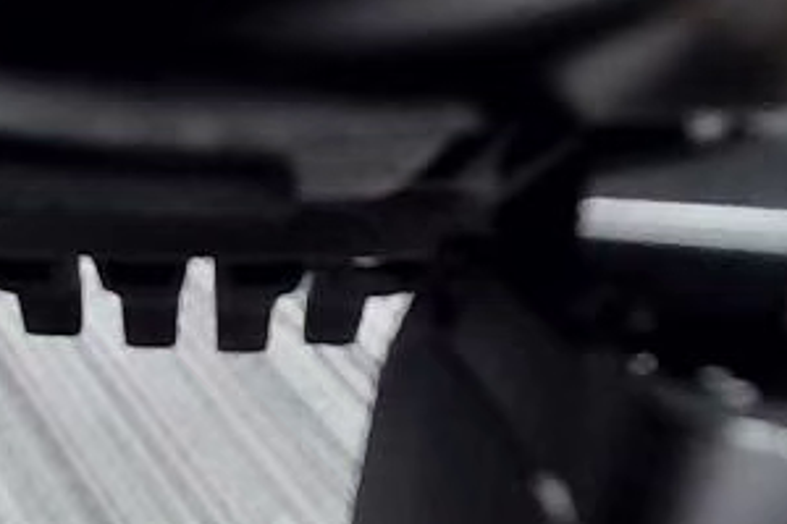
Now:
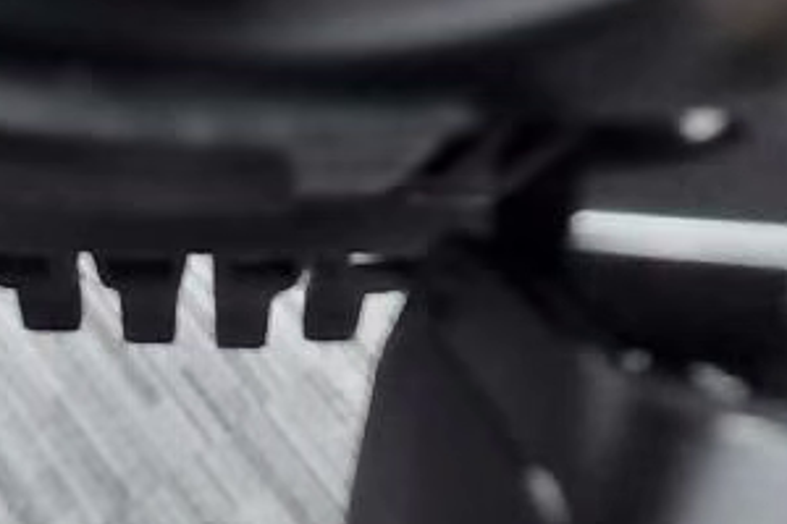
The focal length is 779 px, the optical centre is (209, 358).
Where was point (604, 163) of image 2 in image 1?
on the gripper
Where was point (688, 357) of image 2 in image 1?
on the gripper
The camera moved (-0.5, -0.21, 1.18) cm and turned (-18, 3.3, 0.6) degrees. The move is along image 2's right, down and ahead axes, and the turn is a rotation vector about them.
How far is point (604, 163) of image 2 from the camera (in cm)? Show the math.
Match in image 1: it moves with the camera, so can't triangulate
Estimated depth ≈ 4.4 cm
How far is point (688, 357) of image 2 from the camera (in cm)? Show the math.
Match in image 1: it moves with the camera, so can't triangulate
Estimated depth ≈ 4.5 cm
